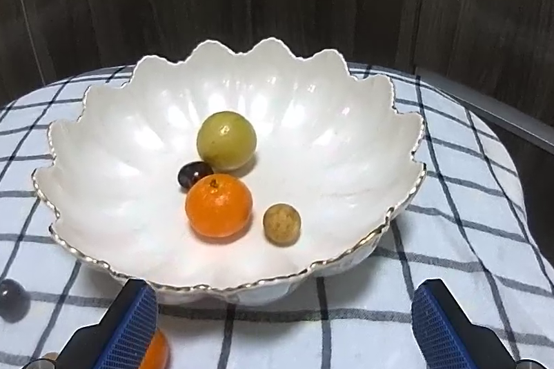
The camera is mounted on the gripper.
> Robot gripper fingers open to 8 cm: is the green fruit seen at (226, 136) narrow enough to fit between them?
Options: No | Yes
Yes
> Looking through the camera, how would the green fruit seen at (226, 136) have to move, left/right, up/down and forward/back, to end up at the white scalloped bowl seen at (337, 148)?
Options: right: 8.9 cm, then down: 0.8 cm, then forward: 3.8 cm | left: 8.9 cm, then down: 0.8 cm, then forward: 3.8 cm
right: 8.9 cm, then down: 0.8 cm, then forward: 3.8 cm
